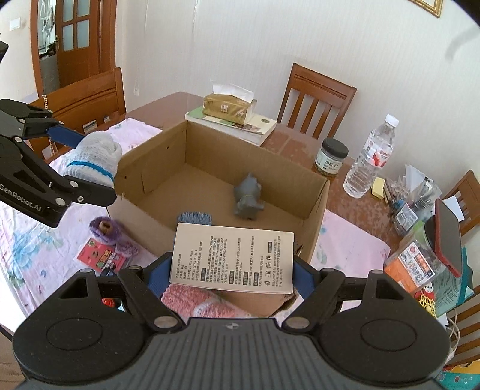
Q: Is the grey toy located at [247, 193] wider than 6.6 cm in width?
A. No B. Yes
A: A. No
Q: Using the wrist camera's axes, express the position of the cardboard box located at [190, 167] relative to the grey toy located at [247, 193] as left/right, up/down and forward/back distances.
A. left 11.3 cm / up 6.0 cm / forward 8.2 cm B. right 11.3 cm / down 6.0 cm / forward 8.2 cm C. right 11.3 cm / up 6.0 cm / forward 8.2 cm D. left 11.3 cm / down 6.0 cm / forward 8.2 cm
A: A. left 11.3 cm / up 6.0 cm / forward 8.2 cm
